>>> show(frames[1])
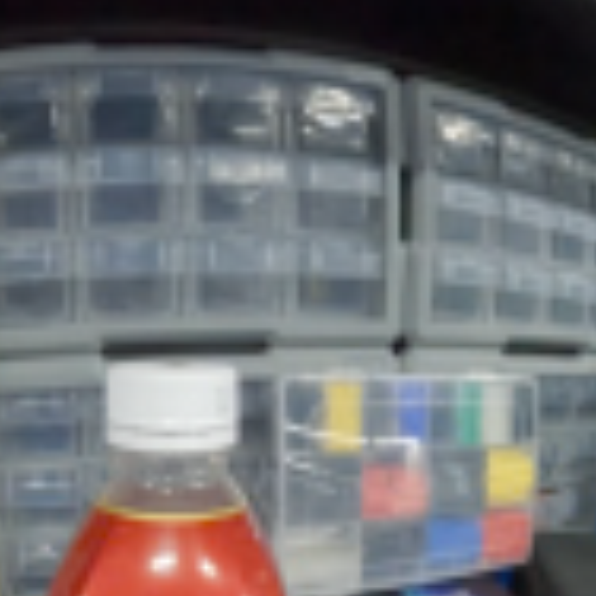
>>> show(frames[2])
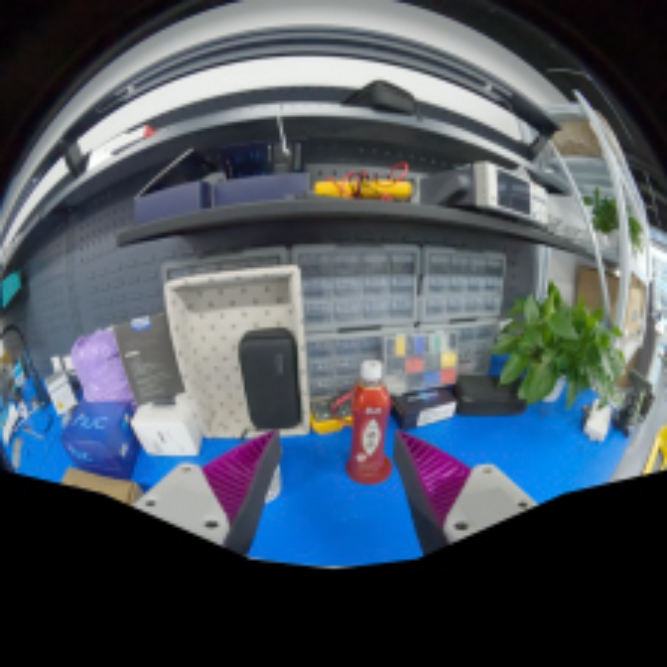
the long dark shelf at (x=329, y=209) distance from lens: 35.6 cm
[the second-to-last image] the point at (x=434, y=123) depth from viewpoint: 36.3 cm
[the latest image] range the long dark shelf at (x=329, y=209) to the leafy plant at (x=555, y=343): 59.2 cm
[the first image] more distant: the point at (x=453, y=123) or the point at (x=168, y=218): the point at (x=453, y=123)
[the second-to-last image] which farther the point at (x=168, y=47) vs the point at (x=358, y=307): the point at (x=358, y=307)
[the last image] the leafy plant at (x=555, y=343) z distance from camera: 45.6 cm
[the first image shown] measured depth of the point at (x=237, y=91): 32.3 cm
